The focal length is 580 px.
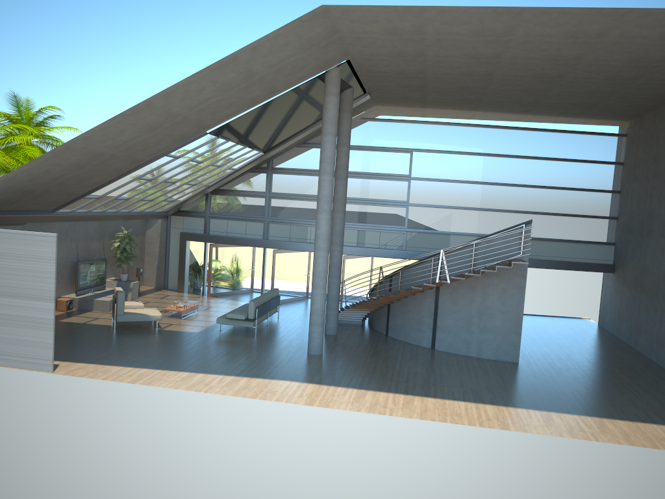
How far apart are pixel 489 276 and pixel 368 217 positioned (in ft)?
20.7

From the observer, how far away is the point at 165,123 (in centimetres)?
1234

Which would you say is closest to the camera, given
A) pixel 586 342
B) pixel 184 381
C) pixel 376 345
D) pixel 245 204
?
pixel 184 381

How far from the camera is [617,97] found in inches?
623

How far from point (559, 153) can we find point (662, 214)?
4.57 metres

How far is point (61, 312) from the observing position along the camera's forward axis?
1688 centimetres

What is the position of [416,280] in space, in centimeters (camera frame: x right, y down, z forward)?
(230, 84, 1576)

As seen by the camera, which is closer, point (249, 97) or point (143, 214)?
point (249, 97)

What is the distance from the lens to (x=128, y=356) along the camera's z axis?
12893 mm

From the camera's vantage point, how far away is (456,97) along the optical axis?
17.2 m

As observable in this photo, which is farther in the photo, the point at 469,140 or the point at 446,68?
the point at 469,140

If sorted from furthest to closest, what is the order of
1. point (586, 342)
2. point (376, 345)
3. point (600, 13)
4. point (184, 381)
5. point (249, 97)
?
1. point (586, 342)
2. point (376, 345)
3. point (249, 97)
4. point (184, 381)
5. point (600, 13)

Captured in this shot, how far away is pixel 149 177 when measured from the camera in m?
15.8

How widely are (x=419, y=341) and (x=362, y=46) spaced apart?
25.7 ft

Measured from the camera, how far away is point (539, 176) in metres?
19.7

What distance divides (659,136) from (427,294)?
8.31 meters

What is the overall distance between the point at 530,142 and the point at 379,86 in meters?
6.37

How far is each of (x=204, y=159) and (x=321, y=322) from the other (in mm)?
6039

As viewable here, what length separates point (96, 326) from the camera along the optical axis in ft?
50.8

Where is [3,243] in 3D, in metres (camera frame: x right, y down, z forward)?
(-6.51, -0.11, 11.40)

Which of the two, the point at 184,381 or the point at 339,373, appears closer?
the point at 184,381

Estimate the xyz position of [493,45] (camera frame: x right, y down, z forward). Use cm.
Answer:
(328, -415, 1170)

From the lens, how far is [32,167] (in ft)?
37.6
